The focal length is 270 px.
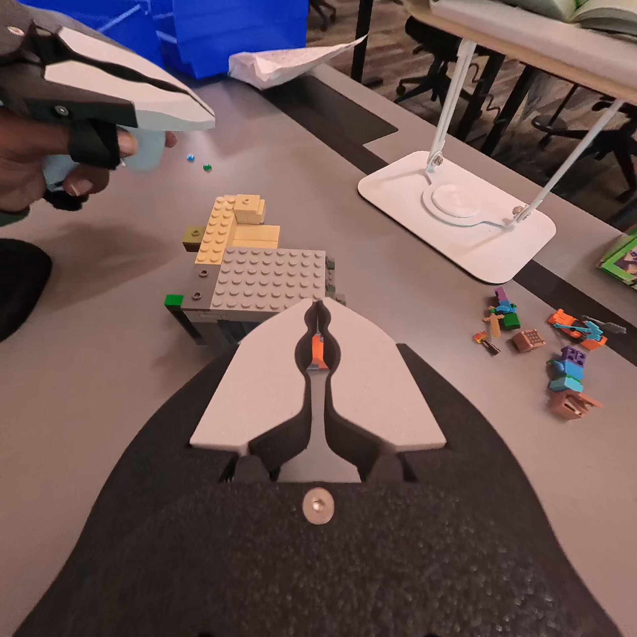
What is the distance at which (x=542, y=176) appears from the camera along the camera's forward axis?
1.656 meters

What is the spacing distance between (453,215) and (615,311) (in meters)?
0.195

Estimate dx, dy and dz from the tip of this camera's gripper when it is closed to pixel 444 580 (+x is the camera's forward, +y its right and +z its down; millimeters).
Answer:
(-103, 19, 49)

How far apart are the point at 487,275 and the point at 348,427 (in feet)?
0.975

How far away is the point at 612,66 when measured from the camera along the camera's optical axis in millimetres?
177

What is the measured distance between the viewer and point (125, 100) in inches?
6.41

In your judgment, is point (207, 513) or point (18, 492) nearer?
point (207, 513)

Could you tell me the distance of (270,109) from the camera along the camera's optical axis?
466mm

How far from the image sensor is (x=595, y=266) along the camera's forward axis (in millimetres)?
315

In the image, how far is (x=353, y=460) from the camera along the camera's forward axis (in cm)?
7.2

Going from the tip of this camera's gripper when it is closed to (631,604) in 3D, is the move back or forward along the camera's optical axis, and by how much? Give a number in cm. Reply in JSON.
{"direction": "forward", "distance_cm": 2.3}

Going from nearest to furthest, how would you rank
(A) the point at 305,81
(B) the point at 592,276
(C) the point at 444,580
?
(C) the point at 444,580 < (B) the point at 592,276 < (A) the point at 305,81

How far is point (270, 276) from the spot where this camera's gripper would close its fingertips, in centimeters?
3.8

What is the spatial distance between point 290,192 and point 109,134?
0.213 meters

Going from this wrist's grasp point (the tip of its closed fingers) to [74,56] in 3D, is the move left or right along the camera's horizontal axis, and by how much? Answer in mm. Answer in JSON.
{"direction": "left", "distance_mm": 150}

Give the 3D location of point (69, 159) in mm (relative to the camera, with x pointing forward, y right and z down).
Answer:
(203, -189, -121)

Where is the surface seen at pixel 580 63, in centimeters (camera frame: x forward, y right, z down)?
(18.9, 18.6, -18.1)

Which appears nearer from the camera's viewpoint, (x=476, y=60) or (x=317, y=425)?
(x=317, y=425)

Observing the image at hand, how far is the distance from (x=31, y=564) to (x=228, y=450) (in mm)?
218

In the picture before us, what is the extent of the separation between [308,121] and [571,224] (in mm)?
421

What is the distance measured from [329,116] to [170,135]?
34.5cm

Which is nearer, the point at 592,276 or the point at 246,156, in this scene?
the point at 592,276

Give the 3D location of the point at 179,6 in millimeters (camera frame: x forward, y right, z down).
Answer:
(400, -207, -467)

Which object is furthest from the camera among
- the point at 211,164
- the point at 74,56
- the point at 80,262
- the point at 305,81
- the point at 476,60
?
the point at 476,60

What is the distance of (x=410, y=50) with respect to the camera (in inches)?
106.56

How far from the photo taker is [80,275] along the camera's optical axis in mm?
272

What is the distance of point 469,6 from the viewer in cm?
21.7
